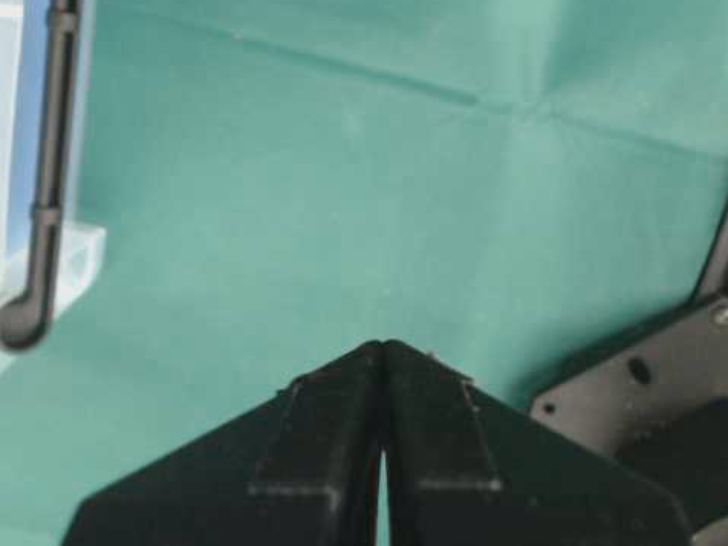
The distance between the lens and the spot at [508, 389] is 0.423 m.
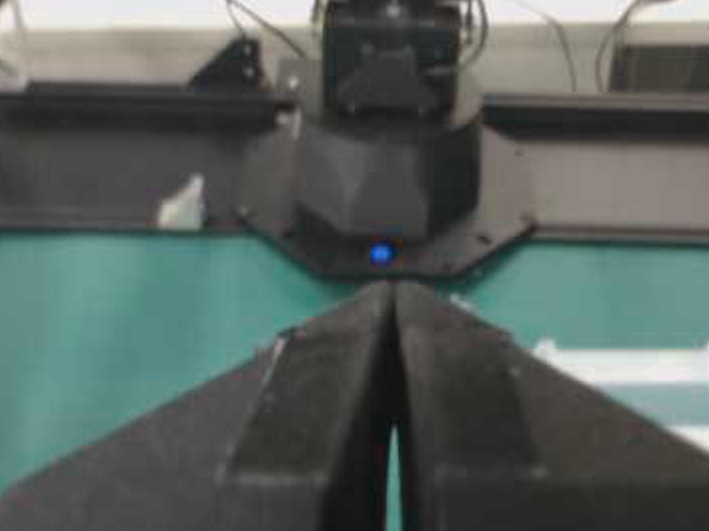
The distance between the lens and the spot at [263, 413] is 0.108 m.
